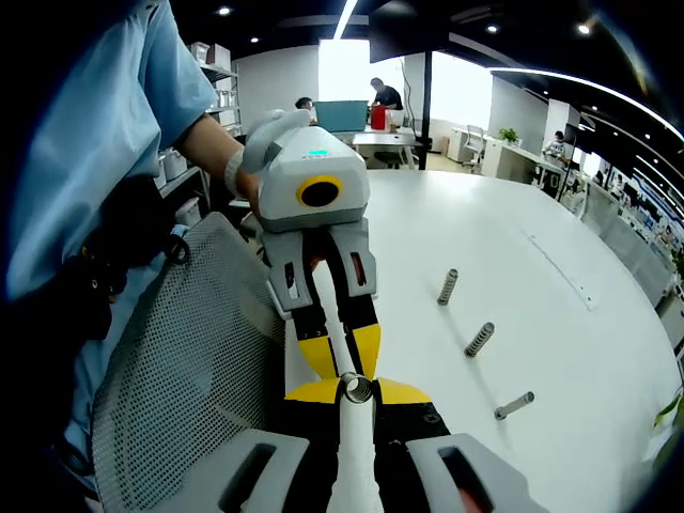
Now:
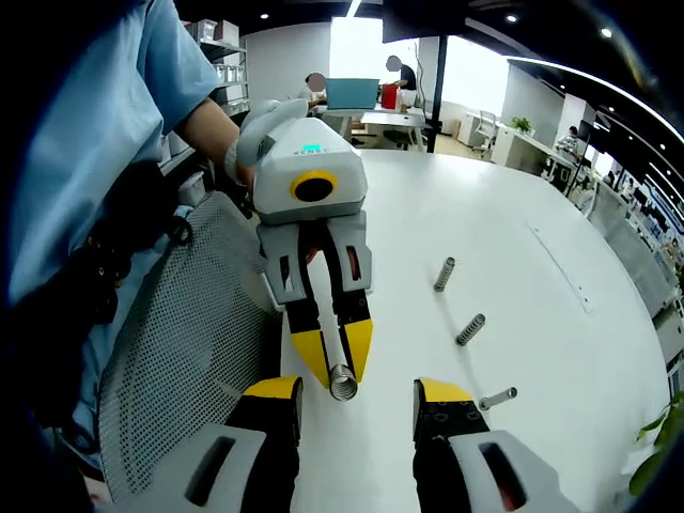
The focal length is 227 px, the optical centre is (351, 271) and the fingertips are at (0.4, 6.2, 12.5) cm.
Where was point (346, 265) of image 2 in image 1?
[351, 271]
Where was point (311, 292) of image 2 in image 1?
[317, 297]
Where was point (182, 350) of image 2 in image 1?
[180, 373]
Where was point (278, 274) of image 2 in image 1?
[283, 281]
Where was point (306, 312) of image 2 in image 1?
[312, 320]
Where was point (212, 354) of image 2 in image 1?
[212, 378]
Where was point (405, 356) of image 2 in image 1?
[413, 370]
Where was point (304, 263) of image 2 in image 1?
[308, 270]
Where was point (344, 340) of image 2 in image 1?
[352, 346]
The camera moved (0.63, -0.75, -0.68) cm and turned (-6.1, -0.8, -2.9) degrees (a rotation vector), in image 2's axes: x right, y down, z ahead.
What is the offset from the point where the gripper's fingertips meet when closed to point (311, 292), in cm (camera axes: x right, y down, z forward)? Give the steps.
Same point in image 1: (317, 297)
Lens distortion: too large to triangulate
Estimated depth: about 16.2 cm
Right of the camera = (x - centre x) * depth / focal length = (311 - 351) * 16.2 / 227 = -2.9 cm
Down from the camera = (y - centre y) * depth / focal length = (292 - 271) * 16.2 / 227 = 1.5 cm
Offset = (right, down, depth) - fingertips = (-2.9, 1.5, 16.2) - (0.4, 6.2, 12.5) = (-3.3, -4.7, 3.7) cm
Between the fingers? no
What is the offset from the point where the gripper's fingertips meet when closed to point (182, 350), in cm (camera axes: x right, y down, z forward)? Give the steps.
Same point in image 1: (180, 373)
Lens distortion: too large to triangulate
Estimated depth: about 16.7 cm
Right of the camera: about -16.7 cm
Down from the camera: about 7.7 cm
Offset = (right, down, depth) - fingertips = (-16.7, 7.7, 16.7) - (0.4, 6.2, 12.5) = (-17.1, 1.5, 4.2) cm
Between the fingers? no
